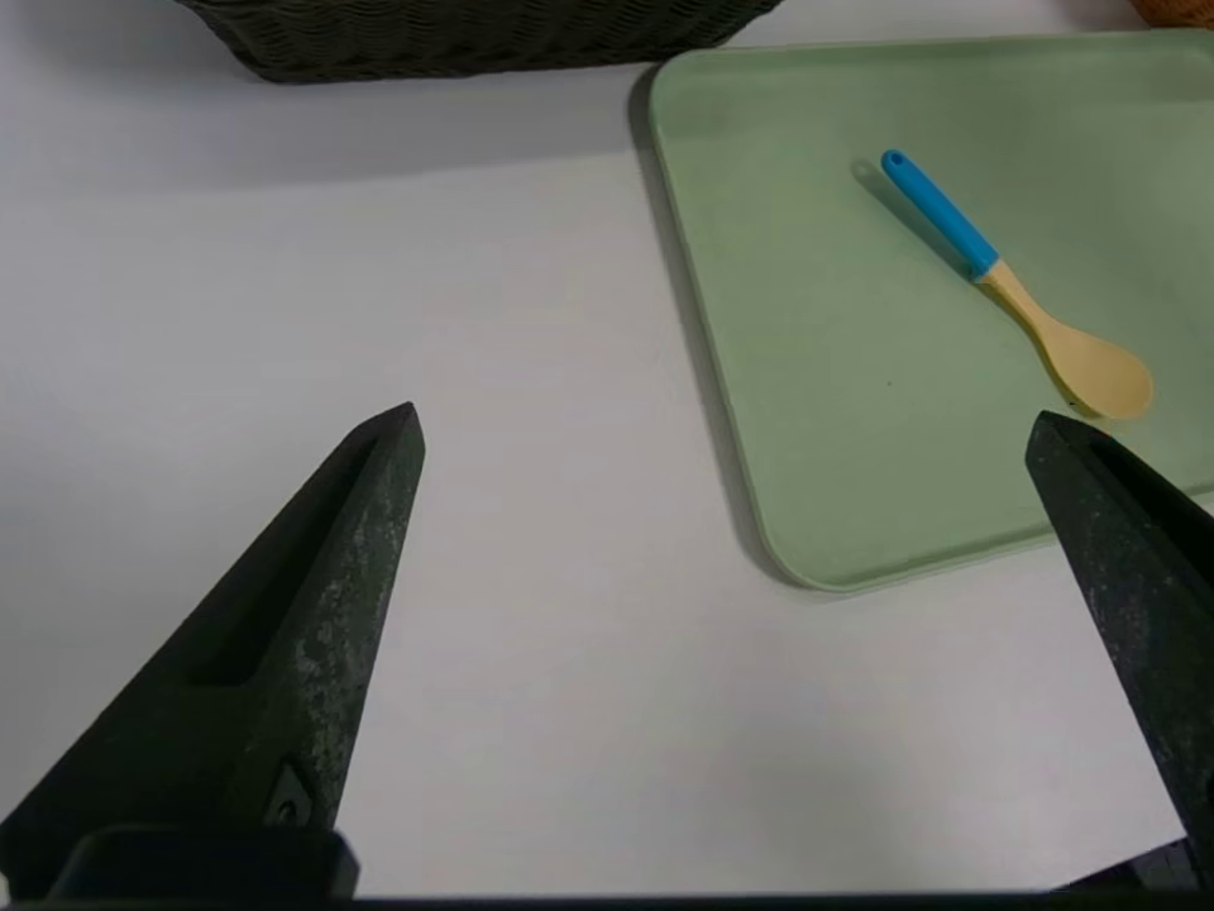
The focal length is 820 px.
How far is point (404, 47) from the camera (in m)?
0.340
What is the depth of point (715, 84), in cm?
40.7
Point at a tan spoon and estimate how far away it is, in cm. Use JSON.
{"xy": [1100, 375], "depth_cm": 40.2}
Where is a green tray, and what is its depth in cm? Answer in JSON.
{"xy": [1095, 137], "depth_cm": 45.3}
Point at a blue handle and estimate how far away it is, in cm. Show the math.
Pixel: (914, 185)
Endpoints: (889, 150), (989, 270)
Apparent size = sqrt((989 - 889)^2 + (270 - 150)^2) = 156 px
Actual size ≈ 7.6 cm
Depth = focal length * actual size / apparent size = 820 * 7.6 / 156 = 39.9 cm
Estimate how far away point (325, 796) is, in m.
0.085
